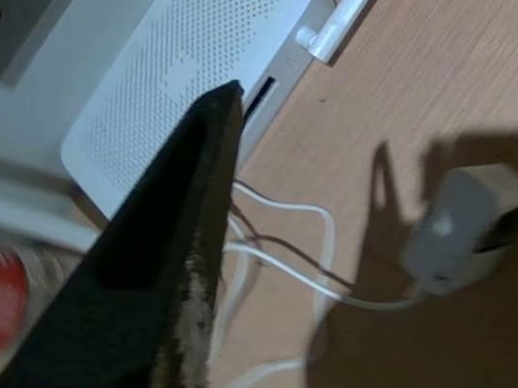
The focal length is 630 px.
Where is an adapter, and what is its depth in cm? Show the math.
Pixel: (467, 227)
Edge pixels: (427, 210), (503, 254)
Apparent size = √((503 - 427)² + (254 - 210)²) = 88 px
Actual size ≈ 4.6 cm
Depth = focal length · actual size / apparent size = 630 · 4.6 / 88 = 32.9 cm
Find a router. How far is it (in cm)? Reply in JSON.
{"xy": [192, 63], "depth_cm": 43.7}
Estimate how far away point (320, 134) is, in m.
0.417
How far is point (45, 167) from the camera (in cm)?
46.2
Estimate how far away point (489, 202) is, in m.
0.298
